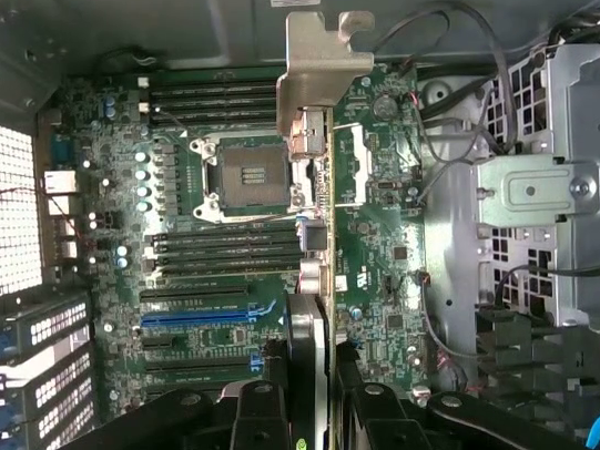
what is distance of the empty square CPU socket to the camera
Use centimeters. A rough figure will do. About 36 cm.
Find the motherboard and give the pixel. x=392, y=177
